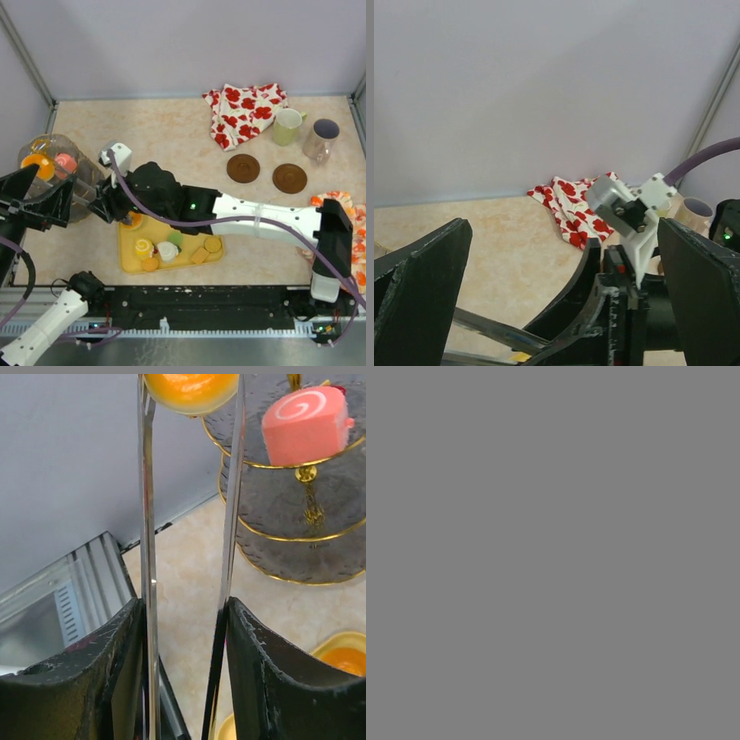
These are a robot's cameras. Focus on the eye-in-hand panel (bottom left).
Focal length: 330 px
Would you say the pink swirl roll near 306,421 is less than 400 millimetres from the gripper's fingertips? Yes or no?
Yes.
